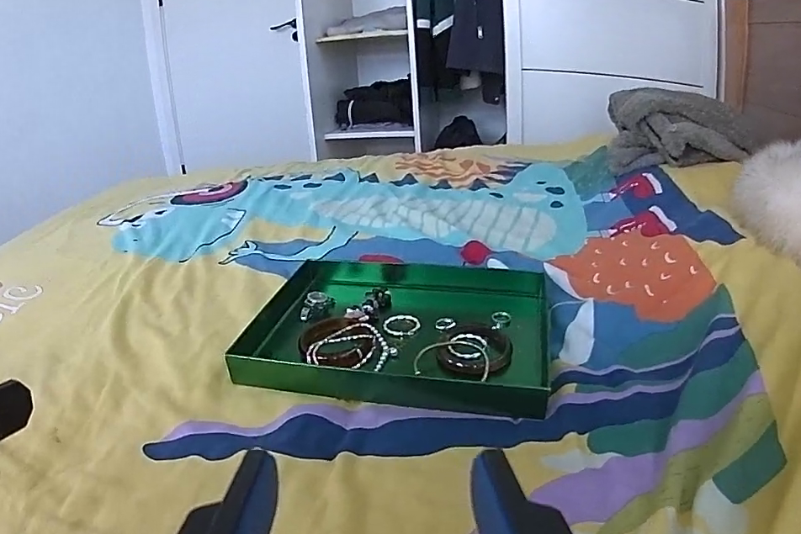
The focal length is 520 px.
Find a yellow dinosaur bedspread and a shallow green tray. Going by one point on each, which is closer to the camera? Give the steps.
Yellow dinosaur bedspread: at (114, 346), depth ~ 56.8 cm
Shallow green tray: at (382, 381), depth ~ 44.4 cm
Depths: 44.4 < 56.8
Answer: shallow green tray
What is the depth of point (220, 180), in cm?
129.6
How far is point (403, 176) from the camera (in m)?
1.10
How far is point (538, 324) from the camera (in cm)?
54.3
